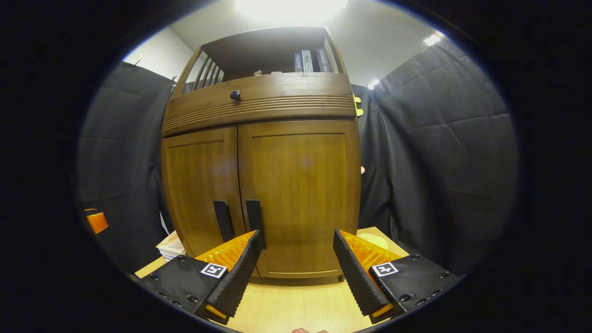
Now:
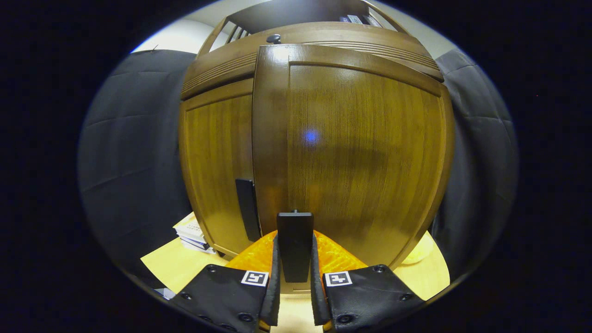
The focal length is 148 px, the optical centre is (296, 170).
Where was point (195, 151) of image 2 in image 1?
[178, 181]
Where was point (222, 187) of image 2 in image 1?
[201, 209]
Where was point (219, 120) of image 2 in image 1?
[197, 159]
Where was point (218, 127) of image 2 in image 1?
[197, 164]
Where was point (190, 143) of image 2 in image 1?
[173, 175]
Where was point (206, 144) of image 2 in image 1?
[186, 176]
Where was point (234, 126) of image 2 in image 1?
[209, 165]
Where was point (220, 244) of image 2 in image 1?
hidden
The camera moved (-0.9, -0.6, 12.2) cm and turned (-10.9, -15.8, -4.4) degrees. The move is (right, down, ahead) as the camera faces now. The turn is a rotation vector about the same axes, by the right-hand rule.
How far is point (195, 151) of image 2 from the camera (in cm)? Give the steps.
Match in image 1: (178, 181)
Lens distortion: too large to triangulate
Depth ~ 27.4 cm
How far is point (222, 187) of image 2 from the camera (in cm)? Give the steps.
Match in image 1: (201, 209)
Lens distortion: too large to triangulate
Depth ~ 27.5 cm
